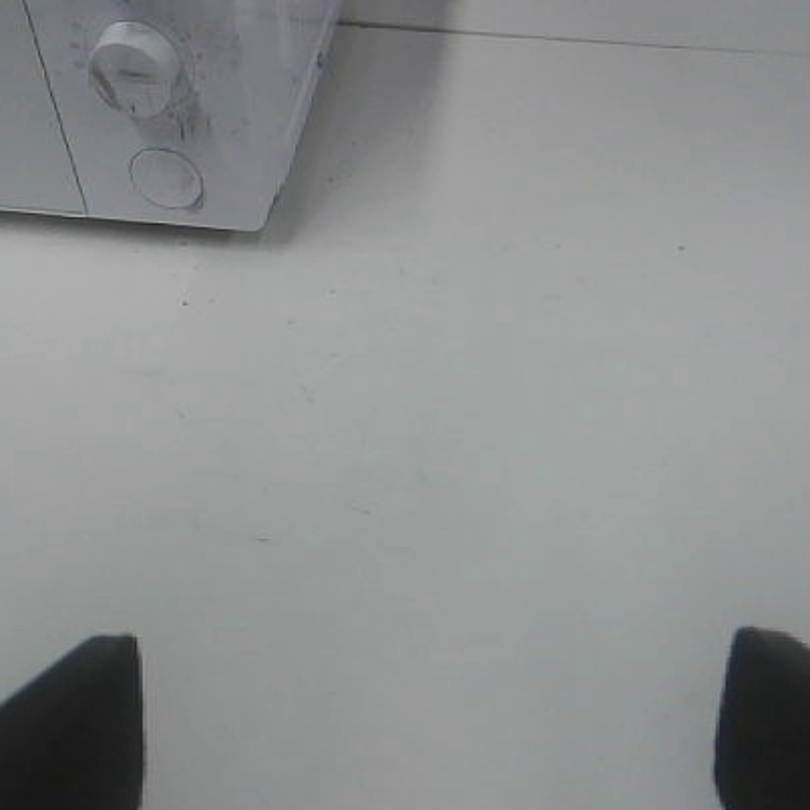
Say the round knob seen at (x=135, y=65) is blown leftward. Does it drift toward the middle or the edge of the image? the edge
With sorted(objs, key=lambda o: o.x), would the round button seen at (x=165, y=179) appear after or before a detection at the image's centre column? before
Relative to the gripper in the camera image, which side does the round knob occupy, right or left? left
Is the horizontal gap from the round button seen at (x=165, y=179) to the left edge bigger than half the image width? no
